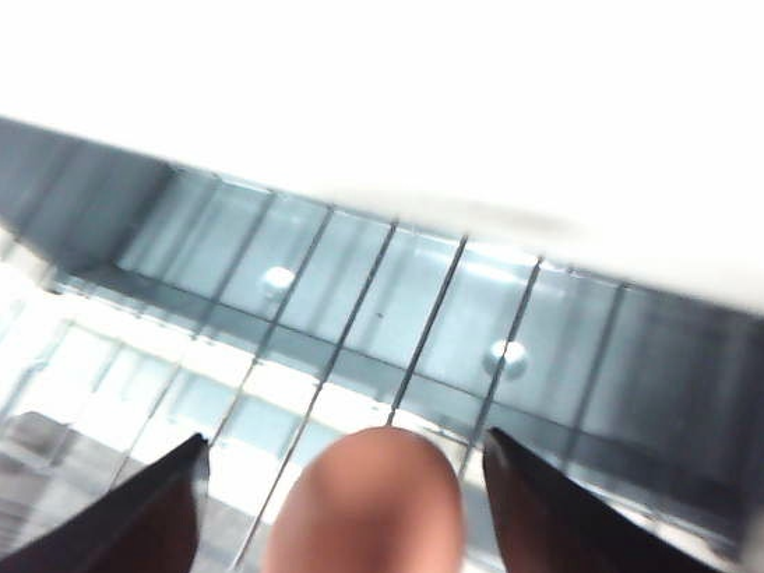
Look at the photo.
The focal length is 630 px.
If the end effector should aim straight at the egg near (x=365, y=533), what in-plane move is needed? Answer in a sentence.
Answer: I'd say 0.3 centimeters to the right and 2.0 centimeters down.
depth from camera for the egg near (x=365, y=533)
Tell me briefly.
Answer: 13.0 centimeters.
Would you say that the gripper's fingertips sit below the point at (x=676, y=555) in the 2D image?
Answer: No.
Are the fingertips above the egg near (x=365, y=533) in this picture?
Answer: Yes.
